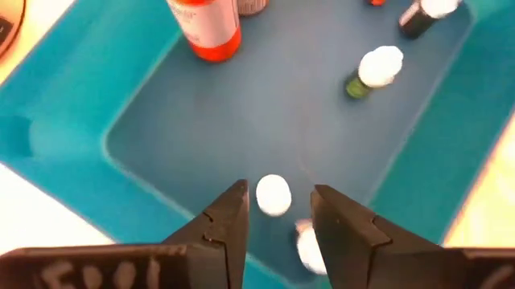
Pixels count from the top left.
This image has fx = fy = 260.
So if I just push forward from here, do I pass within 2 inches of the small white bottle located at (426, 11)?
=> No
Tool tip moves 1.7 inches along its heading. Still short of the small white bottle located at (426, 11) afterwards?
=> Yes
